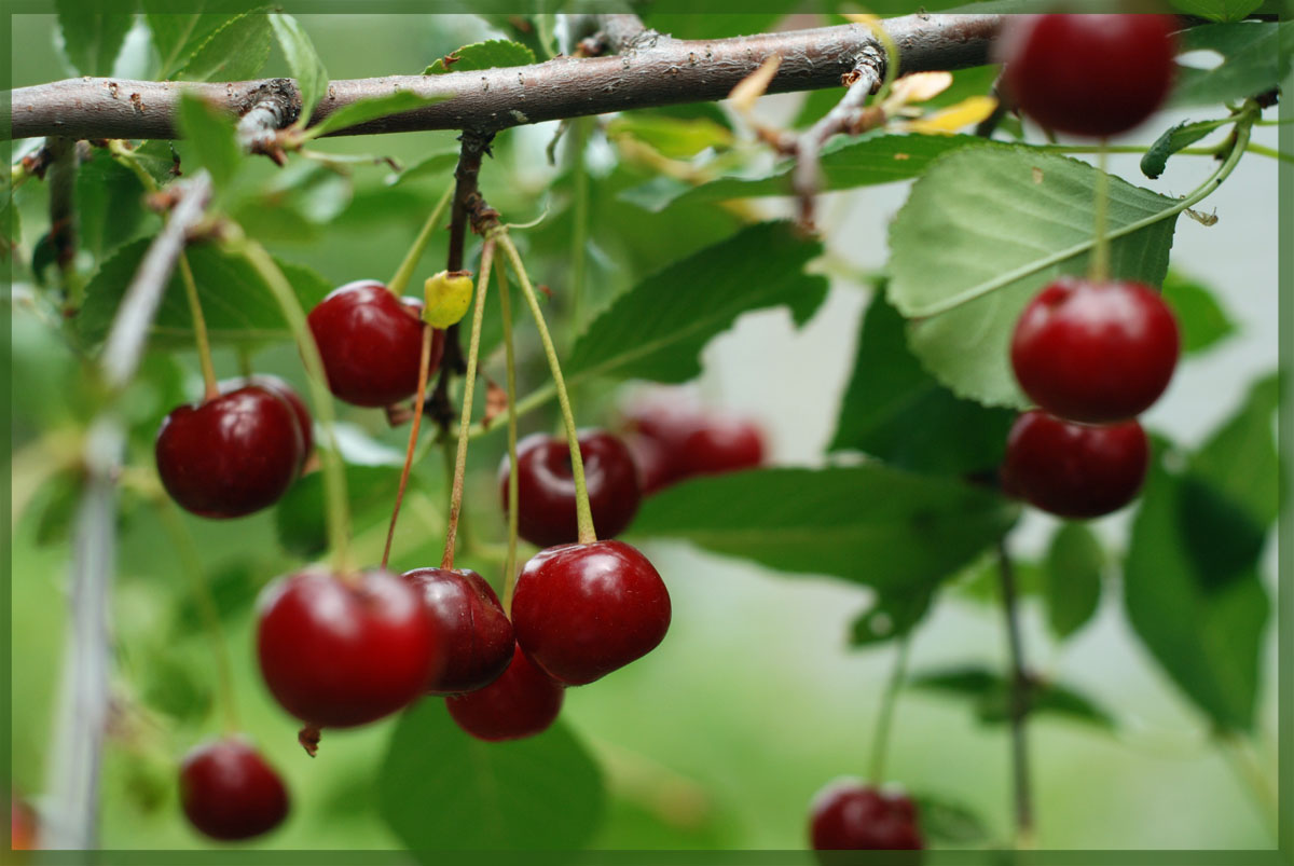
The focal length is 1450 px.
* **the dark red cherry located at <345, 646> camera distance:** 13.7 centimeters
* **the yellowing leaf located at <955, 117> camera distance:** 18.6 centimeters
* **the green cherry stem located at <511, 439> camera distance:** 18.6 centimeters
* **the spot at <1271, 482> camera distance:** 26.2 centimeters
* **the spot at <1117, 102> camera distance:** 14.4 centimeters
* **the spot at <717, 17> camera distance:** 23.4 centimeters
